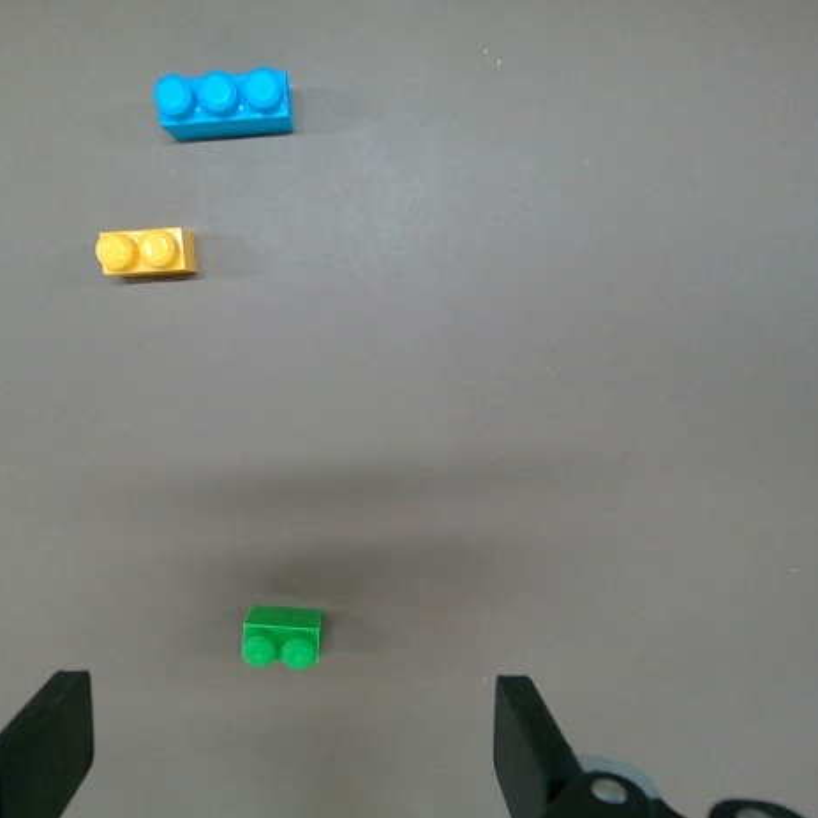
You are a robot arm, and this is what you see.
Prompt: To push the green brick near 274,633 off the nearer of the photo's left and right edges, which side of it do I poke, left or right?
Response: right

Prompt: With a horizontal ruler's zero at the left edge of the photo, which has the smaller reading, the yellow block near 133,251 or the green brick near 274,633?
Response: the yellow block

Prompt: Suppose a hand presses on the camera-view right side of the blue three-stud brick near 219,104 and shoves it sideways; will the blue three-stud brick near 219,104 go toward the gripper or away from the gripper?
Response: away from the gripper

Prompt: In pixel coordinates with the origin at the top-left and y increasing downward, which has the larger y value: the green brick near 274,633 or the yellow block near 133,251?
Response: the green brick

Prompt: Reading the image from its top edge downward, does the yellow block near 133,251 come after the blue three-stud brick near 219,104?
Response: yes

